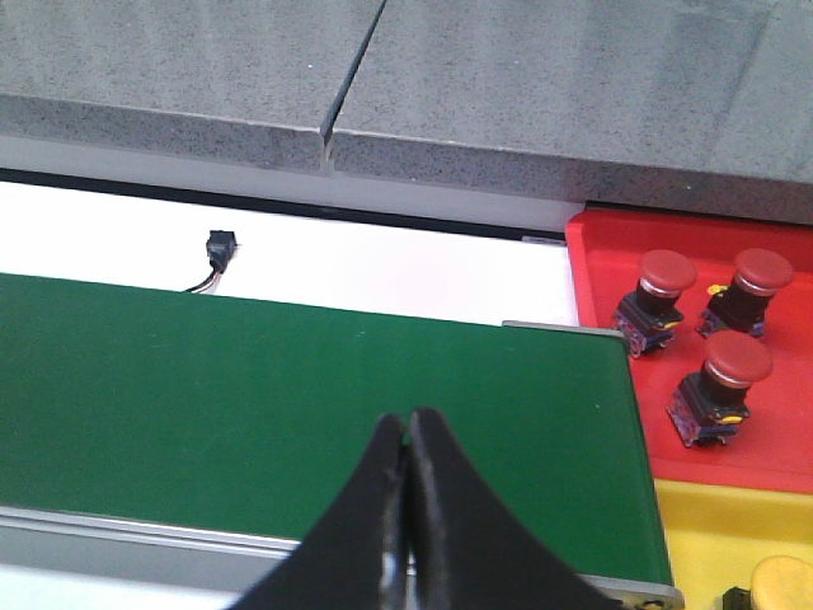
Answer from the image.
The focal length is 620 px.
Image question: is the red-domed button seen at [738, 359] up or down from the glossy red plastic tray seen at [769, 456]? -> up
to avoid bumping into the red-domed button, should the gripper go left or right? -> left
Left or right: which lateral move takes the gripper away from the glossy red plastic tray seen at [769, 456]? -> left
